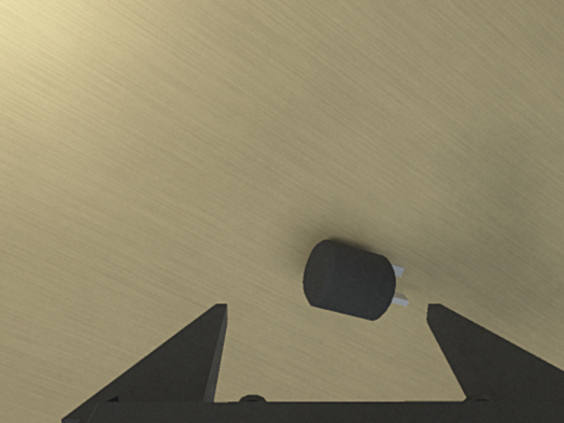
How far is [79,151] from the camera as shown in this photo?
0.238m

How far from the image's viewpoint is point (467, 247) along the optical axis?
0.299m

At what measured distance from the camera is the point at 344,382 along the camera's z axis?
324 millimetres

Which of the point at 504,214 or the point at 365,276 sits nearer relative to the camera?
the point at 365,276

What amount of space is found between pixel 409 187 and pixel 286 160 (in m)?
0.080

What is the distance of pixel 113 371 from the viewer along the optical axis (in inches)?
11.44

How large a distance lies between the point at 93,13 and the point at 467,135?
219mm

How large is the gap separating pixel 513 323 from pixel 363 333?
0.116m

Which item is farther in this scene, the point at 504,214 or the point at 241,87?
the point at 504,214

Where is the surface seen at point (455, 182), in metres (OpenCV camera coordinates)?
(0.110, -0.018, 0.280)

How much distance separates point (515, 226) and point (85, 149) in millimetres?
273

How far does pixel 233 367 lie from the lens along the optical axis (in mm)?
304

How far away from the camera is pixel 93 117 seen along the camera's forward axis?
233mm

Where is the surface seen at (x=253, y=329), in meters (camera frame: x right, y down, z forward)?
(-0.019, 0.078, 0.296)

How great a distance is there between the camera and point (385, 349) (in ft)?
1.046

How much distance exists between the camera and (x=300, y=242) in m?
0.278
